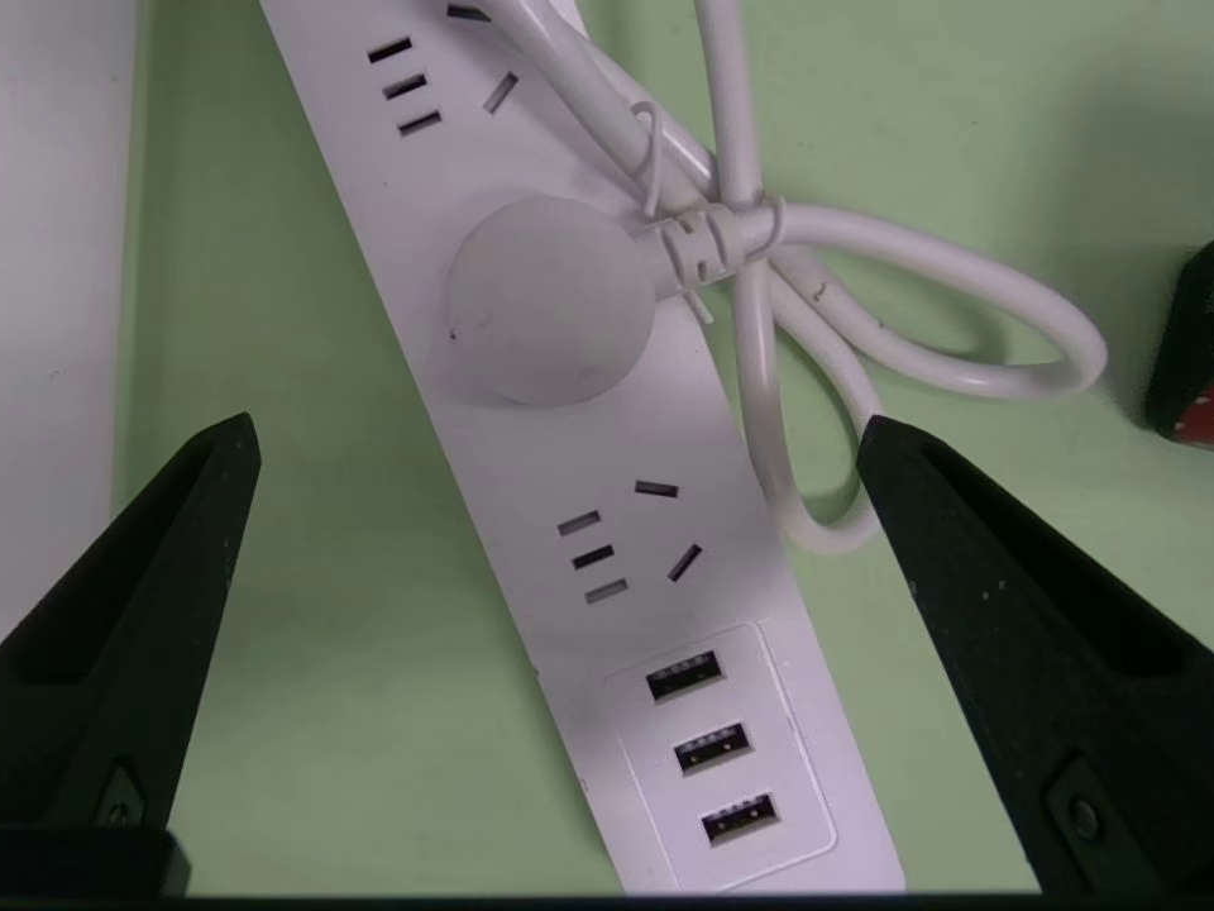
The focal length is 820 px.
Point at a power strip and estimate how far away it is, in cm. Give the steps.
Position in the image: (569, 418)
Opposite edges: (462, 493), (1011, 268)
Span in the image = √((1011 − 462)² + (493 − 268)²) = 593 px
Actual span ≈ 11.0 cm
Distance = focal length × actual span / span in the image = 820 × 11.0 / 593 = 15.2 cm
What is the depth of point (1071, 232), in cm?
16.6
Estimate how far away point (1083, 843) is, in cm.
7.7
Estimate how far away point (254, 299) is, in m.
0.168
